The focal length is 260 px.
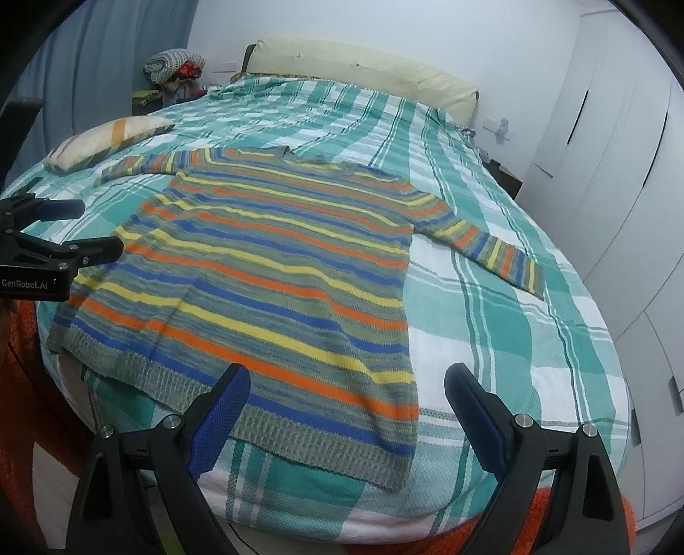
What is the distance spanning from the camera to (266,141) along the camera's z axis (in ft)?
1.830

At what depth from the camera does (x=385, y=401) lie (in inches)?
6.99

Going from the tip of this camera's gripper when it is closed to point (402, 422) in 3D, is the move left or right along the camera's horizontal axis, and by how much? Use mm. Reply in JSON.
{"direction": "right", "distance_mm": 39}

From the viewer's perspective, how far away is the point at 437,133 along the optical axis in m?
1.302

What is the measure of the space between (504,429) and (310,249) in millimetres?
246

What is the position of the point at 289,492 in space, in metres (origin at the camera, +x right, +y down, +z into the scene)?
(-0.042, 0.149, 0.152)

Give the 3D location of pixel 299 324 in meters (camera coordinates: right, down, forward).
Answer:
(-0.037, 0.024, 0.207)

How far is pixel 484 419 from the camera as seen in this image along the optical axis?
7.5 cm

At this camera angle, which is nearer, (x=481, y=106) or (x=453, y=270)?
(x=453, y=270)

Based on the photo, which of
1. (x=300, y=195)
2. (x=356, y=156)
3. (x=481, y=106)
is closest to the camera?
(x=300, y=195)

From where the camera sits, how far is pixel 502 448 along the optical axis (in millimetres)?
60

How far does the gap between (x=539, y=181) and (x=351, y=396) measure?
2.104 metres

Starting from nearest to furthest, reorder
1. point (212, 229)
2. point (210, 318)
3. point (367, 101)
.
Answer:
point (210, 318) < point (212, 229) < point (367, 101)

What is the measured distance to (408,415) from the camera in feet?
0.549

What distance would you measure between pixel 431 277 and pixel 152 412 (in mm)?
317

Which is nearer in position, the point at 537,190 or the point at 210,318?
the point at 210,318

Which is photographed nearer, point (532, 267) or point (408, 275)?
point (408, 275)

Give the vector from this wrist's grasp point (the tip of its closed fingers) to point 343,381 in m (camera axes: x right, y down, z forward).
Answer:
(-0.002, 0.027, 0.056)

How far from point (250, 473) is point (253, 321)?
4.72 inches

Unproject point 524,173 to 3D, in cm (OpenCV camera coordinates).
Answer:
(145.2, -97.6, 160.7)

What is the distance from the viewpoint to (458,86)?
1233mm

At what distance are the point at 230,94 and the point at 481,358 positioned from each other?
6.094 feet

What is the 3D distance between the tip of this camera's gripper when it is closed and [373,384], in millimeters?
65

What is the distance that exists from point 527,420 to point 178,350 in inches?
8.52

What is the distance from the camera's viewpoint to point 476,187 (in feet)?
2.204

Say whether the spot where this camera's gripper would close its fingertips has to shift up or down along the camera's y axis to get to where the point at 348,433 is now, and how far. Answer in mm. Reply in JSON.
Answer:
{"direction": "down", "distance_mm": 62}

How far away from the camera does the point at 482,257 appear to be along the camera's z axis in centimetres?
37.0
